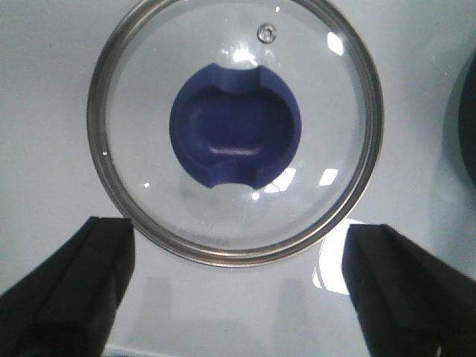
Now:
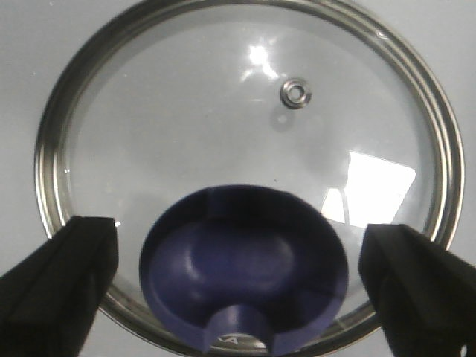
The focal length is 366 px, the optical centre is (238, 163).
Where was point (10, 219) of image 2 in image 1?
[62, 144]
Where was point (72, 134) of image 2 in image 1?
[114, 78]
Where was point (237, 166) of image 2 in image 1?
hidden
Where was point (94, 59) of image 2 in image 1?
[134, 24]
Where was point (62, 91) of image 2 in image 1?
[111, 46]
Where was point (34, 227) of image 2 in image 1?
[79, 151]
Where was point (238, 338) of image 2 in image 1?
[232, 245]
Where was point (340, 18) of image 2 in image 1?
out of view
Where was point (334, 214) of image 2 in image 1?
hidden
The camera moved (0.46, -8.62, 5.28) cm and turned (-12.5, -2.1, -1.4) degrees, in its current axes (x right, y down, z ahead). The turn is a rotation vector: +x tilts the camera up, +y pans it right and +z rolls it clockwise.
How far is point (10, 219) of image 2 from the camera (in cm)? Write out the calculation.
In image 1: (62, 144)
Lens distortion: small
With the camera's turn undone = (62, 144) rotated by (12.5, 2.1, 1.4) degrees = (74, 58)
Parallax in y = 58 - 219 = -161 px
Pixels from centre = 58 - 163 = -105 px
Depth = (focal length * move down - pixels from centre * move ahead) / parallax = (366 * (-8.62) - (-105) * 5.28) / (-161) = (-3154.92 - (-554.4)) / (-161) = -2600.52 / (-161) = 16.2 cm
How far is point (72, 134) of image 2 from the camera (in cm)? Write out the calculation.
In image 1: (114, 78)
Lens distortion: small
With the camera's turn undone = (114, 78) rotated by (12.5, 2.1, 1.4) degrees = (123, -14)
Parallax in y = -14 - 134 = -148 px
Pixels from centre = -14 - 163 = -177 px
Depth = (focal length * move down - pixels from centre * move ahead) / parallax = (366 * (-8.62) - (-177) * 5.28) / (-148) = (-3154.92 - (-934.56)) / (-148) = -2220.36 / (-148) = 15.0 cm
